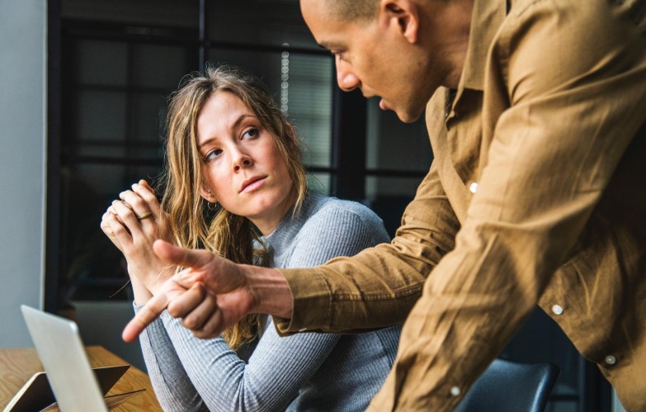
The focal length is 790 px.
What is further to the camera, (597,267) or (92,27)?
(92,27)

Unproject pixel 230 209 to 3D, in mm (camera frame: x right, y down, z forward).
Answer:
(-206, 7, 1772)

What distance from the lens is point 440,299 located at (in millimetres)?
808

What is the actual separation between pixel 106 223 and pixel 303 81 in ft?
7.34

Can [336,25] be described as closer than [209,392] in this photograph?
Yes

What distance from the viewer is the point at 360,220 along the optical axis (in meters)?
1.66

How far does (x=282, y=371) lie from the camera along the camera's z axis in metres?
1.47

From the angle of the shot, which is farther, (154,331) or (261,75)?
(261,75)

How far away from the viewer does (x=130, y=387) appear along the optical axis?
6.12 feet

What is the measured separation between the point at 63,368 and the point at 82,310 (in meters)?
2.71

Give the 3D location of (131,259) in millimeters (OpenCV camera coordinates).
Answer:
(-385, 108, 1597)

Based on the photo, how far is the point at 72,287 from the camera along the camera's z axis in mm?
3483

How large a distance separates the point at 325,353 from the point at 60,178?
2308 mm

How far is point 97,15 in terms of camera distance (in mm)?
3455

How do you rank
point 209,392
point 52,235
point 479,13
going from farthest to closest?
point 52,235, point 209,392, point 479,13

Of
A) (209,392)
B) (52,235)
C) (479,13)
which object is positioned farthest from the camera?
(52,235)

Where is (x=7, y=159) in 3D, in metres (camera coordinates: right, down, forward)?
(-1.37, -0.20, 3.44)

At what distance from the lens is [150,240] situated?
5.30ft

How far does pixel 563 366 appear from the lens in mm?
3670

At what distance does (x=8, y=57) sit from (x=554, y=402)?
2.92 meters

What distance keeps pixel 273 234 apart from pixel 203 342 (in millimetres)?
354

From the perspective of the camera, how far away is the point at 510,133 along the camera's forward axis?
2.74ft

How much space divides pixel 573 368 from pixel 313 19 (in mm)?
3046
